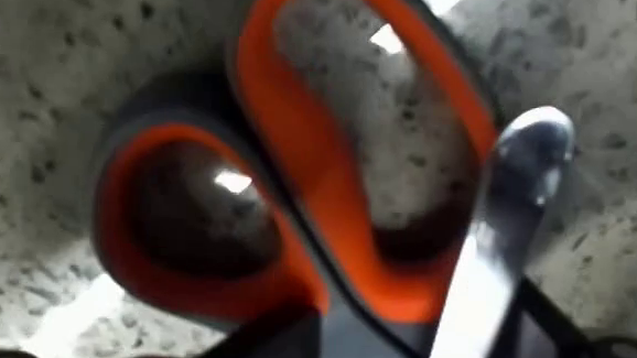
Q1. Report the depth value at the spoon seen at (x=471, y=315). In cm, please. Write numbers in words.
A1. fifteen centimetres

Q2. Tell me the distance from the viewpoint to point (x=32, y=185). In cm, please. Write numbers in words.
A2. fourteen centimetres

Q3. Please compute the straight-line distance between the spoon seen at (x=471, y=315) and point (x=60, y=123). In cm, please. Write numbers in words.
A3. eight centimetres

